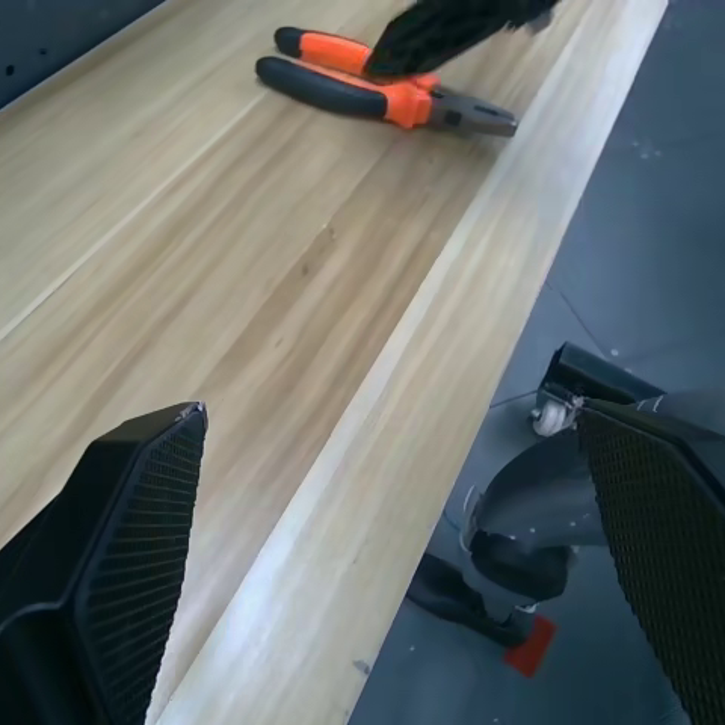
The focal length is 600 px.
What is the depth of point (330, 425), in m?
0.231
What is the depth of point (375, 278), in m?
0.270
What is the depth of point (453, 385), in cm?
24.7
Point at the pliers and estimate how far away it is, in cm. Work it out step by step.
Location: (330, 82)
Endpoints: (269, 57), (515, 119)
Apparent size = sqrt((515 - 269)^2 + (119 - 57)^2) = 254 px
True size: about 14.2 cm
Distance from the camera = focal length * true size / apparent size = 600 * 14.2 / 254 = 33.5 cm
